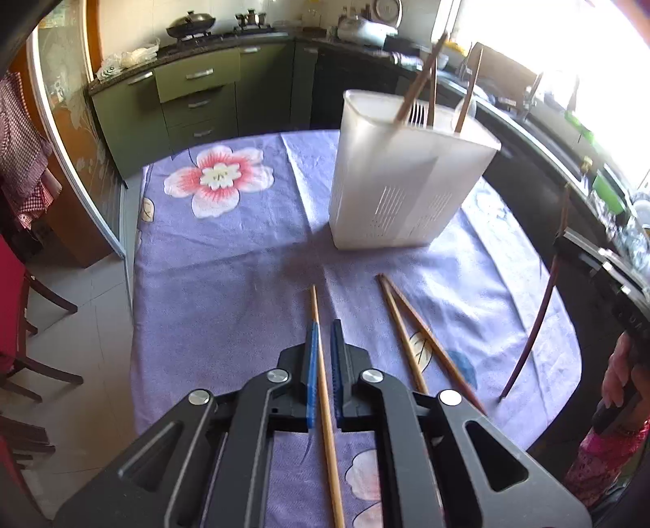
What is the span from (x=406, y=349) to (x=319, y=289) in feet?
0.341

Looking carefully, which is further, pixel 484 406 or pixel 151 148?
pixel 151 148

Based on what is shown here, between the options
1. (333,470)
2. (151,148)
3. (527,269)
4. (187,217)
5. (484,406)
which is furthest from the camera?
(151,148)

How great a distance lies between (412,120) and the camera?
18.8cm

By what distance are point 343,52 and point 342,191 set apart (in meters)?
1.161

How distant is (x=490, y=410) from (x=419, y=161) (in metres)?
0.258

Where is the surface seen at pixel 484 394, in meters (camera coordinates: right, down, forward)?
(0.171, 0.136, 0.199)

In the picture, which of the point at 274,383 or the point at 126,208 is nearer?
the point at 274,383

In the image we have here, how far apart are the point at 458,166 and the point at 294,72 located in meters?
1.621

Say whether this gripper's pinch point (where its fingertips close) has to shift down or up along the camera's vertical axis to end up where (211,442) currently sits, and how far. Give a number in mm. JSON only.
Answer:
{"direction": "down", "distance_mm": 19}

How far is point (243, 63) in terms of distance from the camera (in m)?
1.051

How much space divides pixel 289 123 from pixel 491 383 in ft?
6.258

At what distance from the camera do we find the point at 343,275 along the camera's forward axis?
0.848 ft

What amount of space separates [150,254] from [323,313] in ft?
0.698

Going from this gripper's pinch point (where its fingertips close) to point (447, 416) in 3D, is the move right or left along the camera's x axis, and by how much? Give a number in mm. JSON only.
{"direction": "right", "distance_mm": 35}

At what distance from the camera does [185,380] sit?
0.182 m

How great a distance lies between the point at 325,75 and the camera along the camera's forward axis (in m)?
1.057

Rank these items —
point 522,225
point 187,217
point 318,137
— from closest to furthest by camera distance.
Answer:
1. point 187,217
2. point 318,137
3. point 522,225

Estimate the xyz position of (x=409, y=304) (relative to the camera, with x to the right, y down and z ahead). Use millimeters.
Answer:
(90, 39, 247)

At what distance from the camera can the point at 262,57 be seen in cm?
107.7

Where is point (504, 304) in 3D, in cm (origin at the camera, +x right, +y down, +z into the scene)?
(23.7, 4.9, 26.1)

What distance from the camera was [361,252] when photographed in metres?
0.277

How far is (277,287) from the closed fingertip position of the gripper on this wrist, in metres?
0.121

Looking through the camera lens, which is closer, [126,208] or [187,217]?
[187,217]

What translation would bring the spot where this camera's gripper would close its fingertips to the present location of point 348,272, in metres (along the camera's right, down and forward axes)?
(0.027, -0.028, 0.131)

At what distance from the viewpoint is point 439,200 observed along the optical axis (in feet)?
0.722

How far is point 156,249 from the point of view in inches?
9.81
